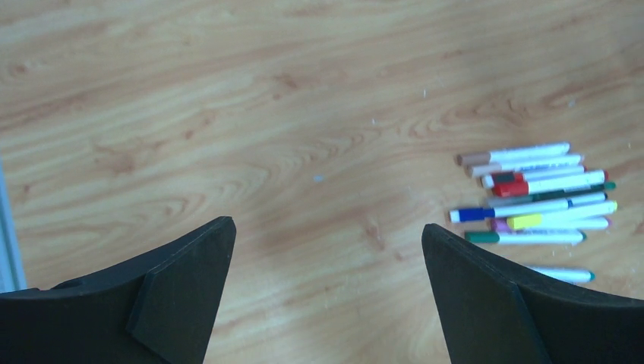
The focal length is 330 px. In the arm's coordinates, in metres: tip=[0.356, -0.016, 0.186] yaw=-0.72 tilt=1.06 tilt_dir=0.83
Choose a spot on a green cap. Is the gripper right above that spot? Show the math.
Green cap: at (482, 237)
Going straight down, the gripper lands at: (320, 237)
Offset right in the picture ≈ 0.159 m
Offset up in the picture ≈ 0.002 m
Picture right, in the arm's axes = (cos(yaw), sin(yaw)) = (cos(-0.72), sin(-0.72)) = (0.752, -0.659)
Picture up, in the arm's axes = (-sin(yaw), cos(yaw)) = (0.659, 0.752)
Move = offset right × picture right + offset up × picture up = 0.159 × (0.752, -0.659) + 0.002 × (0.659, 0.752) = (0.121, -0.103) m
Target = tip + move = (0.356, -0.016) + (0.121, -0.103) = (0.477, -0.119) m
Length of the move = √(0.121² + (-0.103)²) = 0.159 m
Lined up (within 0.02 m)? 0.159 ≥ 0.02, so no
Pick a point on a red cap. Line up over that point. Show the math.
Red cap: at (511, 187)
Going straight down, the gripper lands at: (320, 237)
Offset right in the picture ≈ 0.188 m
Offset up in the picture ≈ 0.051 m
Picture right, in the arm's axes = (cos(yaw), sin(yaw)) = (cos(-0.72), sin(-0.72)) = (0.752, -0.659)
Picture up, in the arm's axes = (-sin(yaw), cos(yaw)) = (0.659, 0.752)
Move = offset right × picture right + offset up × picture up = 0.188 × (0.752, -0.659) + 0.051 × (0.659, 0.752) = (0.175, -0.086) m
Target = tip + move = (0.356, -0.016) + (0.175, -0.086) = (0.531, -0.102) m
Length of the move = √(0.175² + (-0.086)²) = 0.195 m
Lined up already (within 0.02 m)? 0.195 ≥ 0.02, so no
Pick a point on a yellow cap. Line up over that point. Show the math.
Yellow cap: at (525, 221)
Going straight down, the gripper lands at: (320, 237)
Offset right in the picture ≈ 0.197 m
Offset up in the picture ≈ 0.018 m
Picture right, in the arm's axes = (cos(yaw), sin(yaw)) = (cos(-0.72), sin(-0.72)) = (0.752, -0.659)
Picture up, in the arm's axes = (-sin(yaw), cos(yaw)) = (0.659, 0.752)
Move = offset right × picture right + offset up × picture up = 0.197 × (0.752, -0.659) + 0.018 × (0.659, 0.752) = (0.160, -0.116) m
Target = tip + move = (0.356, -0.016) + (0.160, -0.116) = (0.516, -0.132) m
Length of the move = √(0.160² + (-0.116)²) = 0.198 m
Lined up already (within 0.02 m)? 0.198 ≥ 0.02, so no
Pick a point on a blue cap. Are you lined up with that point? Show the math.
Blue cap: at (471, 214)
Going straight down, the gripper lands at: (320, 237)
Offset right in the picture ≈ 0.145 m
Offset up in the picture ≈ 0.024 m
Picture right, in the arm's axes = (cos(yaw), sin(yaw)) = (cos(-0.72), sin(-0.72)) = (0.752, -0.659)
Picture up, in the arm's axes = (-sin(yaw), cos(yaw)) = (0.659, 0.752)
Move = offset right × picture right + offset up × picture up = 0.145 × (0.752, -0.659) + 0.024 × (0.659, 0.752) = (0.125, -0.078) m
Target = tip + move = (0.356, -0.016) + (0.125, -0.078) = (0.481, -0.094) m
Length of the move = √(0.125² + (-0.078)²) = 0.147 m
Lined up (within 0.02 m)? 0.147 ≥ 0.02, so no
